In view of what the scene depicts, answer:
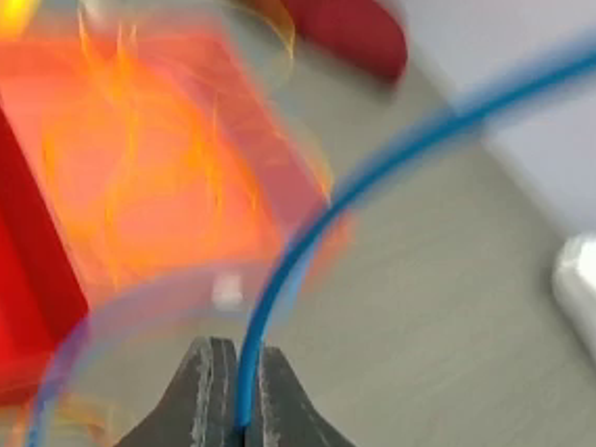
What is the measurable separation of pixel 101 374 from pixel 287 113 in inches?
10.50

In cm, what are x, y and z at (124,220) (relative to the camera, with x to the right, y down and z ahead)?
(-10.4, -0.2, 48.9)

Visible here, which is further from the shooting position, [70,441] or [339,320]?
[339,320]

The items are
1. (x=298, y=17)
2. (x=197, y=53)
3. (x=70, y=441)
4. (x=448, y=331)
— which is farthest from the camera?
(x=298, y=17)

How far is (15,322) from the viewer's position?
417mm

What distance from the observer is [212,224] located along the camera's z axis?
1.696ft

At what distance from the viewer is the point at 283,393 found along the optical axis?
11.2cm

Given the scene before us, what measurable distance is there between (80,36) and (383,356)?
29.0cm

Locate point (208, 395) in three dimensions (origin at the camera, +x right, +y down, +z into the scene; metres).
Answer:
(-0.012, 0.024, 0.111)

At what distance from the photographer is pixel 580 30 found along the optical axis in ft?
2.41

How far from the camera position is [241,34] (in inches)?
25.44

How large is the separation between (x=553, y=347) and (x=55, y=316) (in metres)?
0.36

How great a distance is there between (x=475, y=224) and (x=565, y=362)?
0.400ft

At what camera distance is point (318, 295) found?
52.3 cm

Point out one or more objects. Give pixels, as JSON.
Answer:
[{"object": "thin blue cable", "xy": [425, 145]}]

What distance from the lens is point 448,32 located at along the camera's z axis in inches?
31.07

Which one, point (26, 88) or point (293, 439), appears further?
point (26, 88)

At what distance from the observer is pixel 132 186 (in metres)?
0.51
